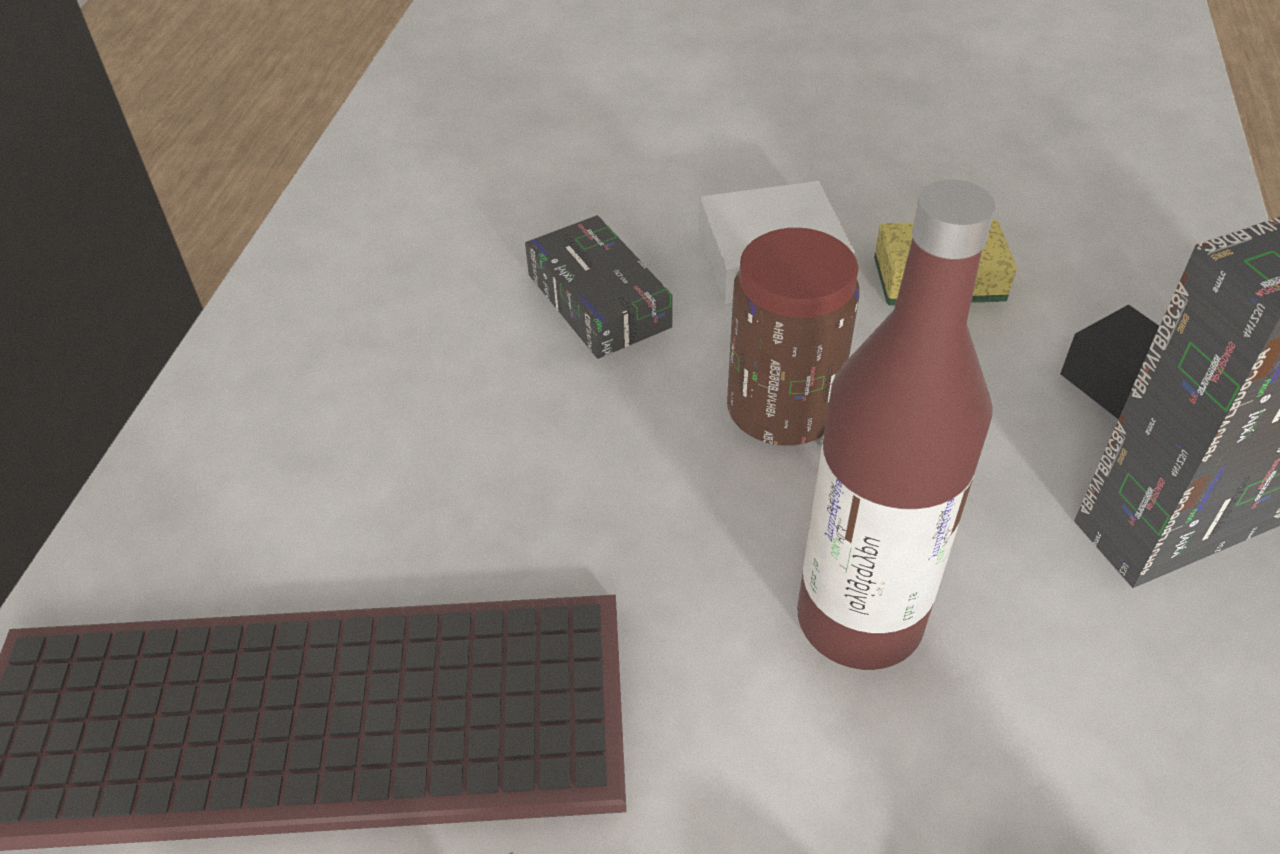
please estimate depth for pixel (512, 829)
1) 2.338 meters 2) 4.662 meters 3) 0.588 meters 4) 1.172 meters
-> 3)
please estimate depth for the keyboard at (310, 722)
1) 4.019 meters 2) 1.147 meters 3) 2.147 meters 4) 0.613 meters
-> 4)
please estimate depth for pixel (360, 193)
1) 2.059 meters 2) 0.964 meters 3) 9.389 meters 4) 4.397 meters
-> 2)
